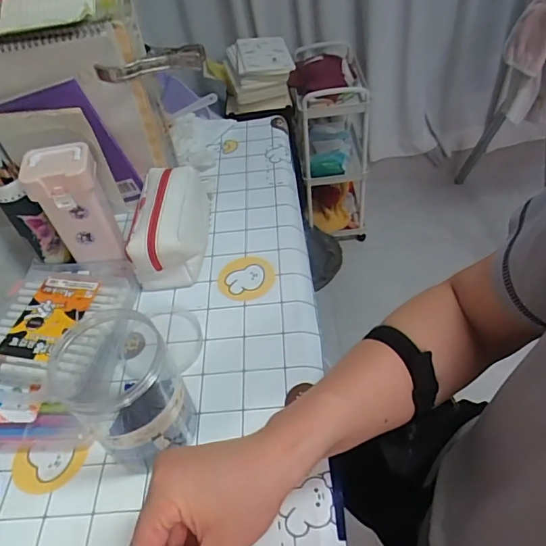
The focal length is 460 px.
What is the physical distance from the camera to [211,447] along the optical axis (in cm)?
34.9

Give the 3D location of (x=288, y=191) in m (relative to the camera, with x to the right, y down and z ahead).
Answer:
(0.027, -0.138, 0.787)

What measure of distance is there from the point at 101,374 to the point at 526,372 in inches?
17.86

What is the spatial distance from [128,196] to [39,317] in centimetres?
26.6

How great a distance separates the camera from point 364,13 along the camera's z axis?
1.92m

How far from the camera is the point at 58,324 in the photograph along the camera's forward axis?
1.839 feet

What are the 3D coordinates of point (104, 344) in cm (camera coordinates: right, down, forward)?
(-20.6, 8.8, 56.7)

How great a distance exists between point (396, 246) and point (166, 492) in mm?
1772

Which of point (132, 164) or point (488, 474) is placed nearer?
point (488, 474)

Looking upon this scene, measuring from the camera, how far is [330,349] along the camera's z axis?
1.81 meters

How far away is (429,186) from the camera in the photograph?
1.98m

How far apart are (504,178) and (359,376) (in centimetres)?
183.8

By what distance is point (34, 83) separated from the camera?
625mm

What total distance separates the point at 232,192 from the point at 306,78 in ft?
2.66

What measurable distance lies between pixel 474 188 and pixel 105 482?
1881mm

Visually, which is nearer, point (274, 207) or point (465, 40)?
point (274, 207)

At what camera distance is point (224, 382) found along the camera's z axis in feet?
1.79

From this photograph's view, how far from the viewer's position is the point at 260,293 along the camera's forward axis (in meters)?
0.64

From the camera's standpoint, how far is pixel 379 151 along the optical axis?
76.84 inches

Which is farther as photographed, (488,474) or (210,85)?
(210,85)

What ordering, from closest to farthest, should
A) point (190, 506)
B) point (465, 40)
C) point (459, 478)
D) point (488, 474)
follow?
point (190, 506), point (488, 474), point (459, 478), point (465, 40)

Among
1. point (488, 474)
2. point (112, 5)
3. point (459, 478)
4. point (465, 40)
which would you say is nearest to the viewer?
point (488, 474)

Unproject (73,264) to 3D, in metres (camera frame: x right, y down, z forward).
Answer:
(-0.287, -0.012, 0.669)
